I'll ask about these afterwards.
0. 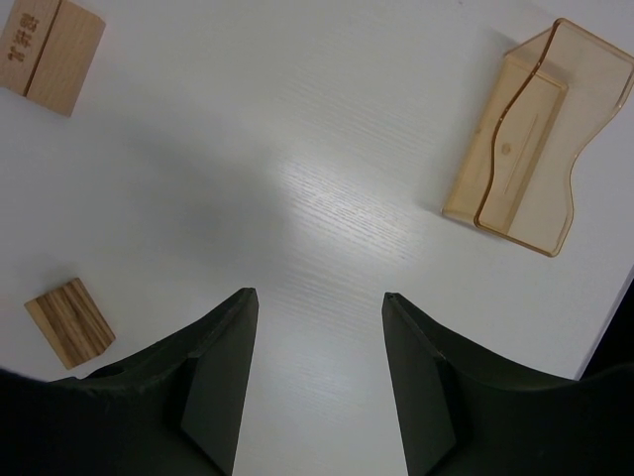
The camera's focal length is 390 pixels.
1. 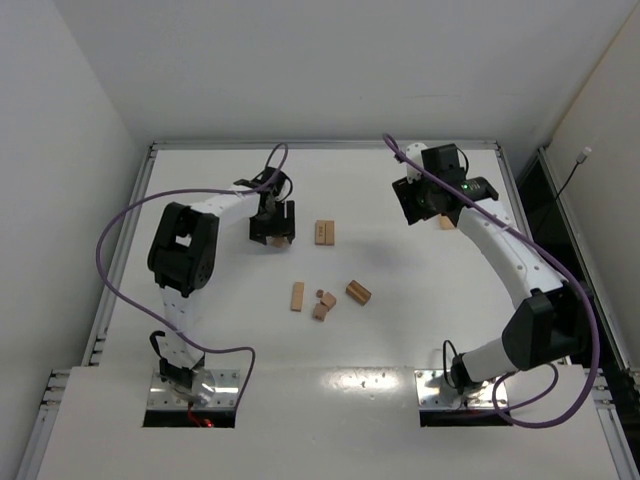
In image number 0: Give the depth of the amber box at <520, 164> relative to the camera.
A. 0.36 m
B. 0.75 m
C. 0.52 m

A. 0.36 m

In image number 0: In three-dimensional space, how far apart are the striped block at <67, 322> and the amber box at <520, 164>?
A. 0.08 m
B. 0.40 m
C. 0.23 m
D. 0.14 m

B. 0.40 m

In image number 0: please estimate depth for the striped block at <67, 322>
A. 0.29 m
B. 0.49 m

A. 0.29 m

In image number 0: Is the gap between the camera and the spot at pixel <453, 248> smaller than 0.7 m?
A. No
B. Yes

B. Yes

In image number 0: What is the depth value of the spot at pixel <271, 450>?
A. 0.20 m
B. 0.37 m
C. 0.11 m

B. 0.37 m

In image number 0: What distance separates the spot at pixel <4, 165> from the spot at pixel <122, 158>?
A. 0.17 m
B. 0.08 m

B. 0.08 m

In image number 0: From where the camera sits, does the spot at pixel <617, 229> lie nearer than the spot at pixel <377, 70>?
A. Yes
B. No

B. No

